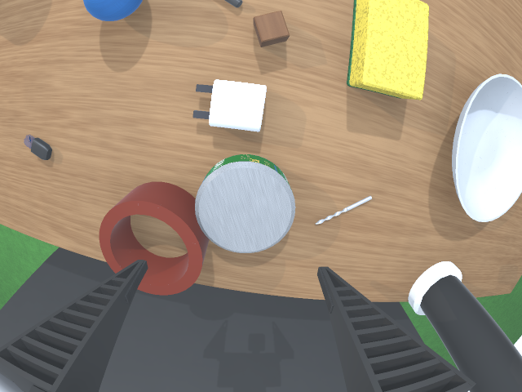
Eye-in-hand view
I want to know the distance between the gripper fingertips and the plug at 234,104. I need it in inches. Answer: 4.9 in
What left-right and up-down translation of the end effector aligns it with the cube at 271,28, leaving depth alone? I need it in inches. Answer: 1.0 in to the right and 5.5 in up
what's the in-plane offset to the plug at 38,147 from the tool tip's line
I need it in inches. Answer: 8.7 in to the left and 2.3 in up
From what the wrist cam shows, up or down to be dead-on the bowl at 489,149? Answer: up
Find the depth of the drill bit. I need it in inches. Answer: 9.8 in
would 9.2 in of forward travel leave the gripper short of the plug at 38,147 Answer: no
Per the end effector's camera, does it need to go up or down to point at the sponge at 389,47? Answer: up
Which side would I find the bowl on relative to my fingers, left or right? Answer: right
